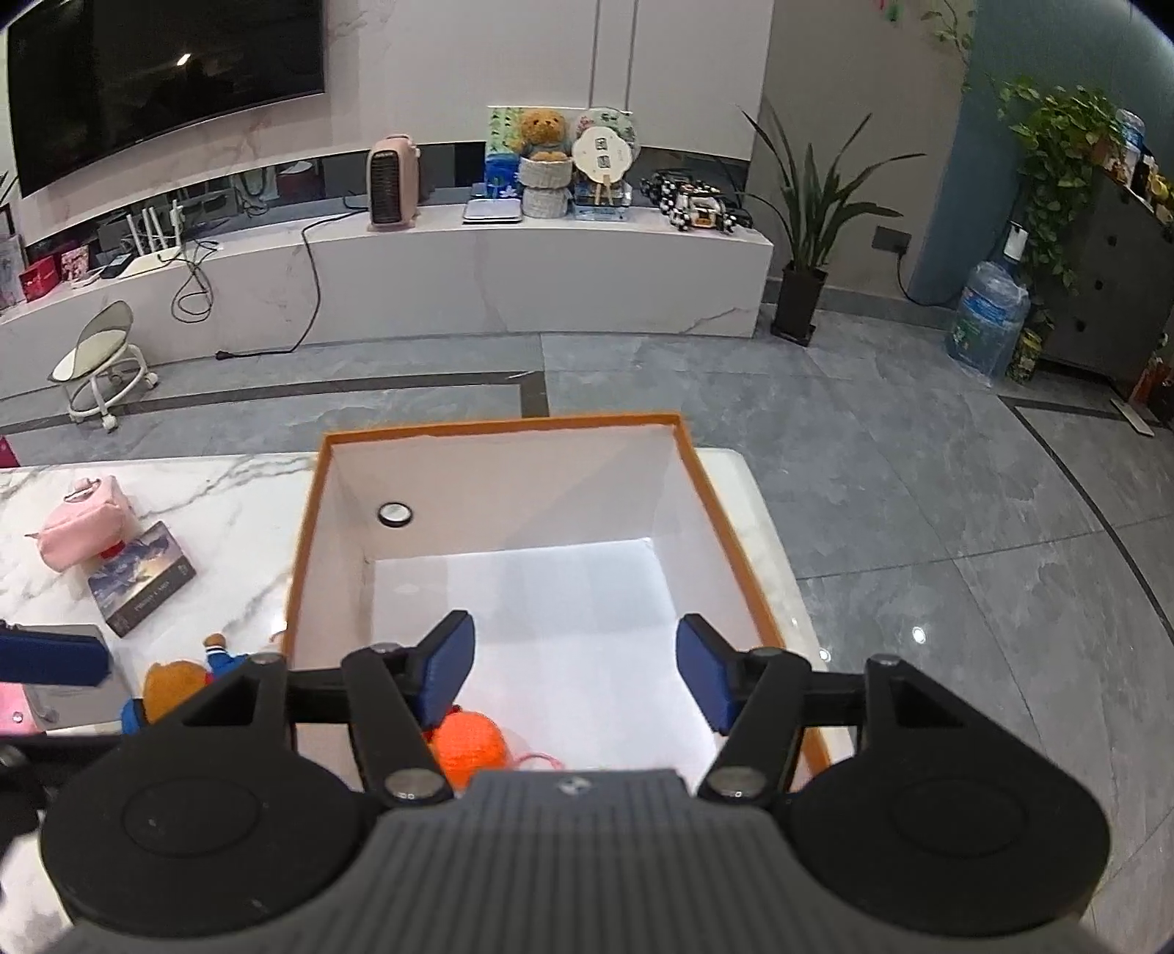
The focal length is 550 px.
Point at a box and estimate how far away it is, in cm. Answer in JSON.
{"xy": [577, 534], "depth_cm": 39.0}
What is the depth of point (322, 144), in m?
1.20
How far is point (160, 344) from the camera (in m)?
1.25
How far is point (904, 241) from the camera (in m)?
1.59
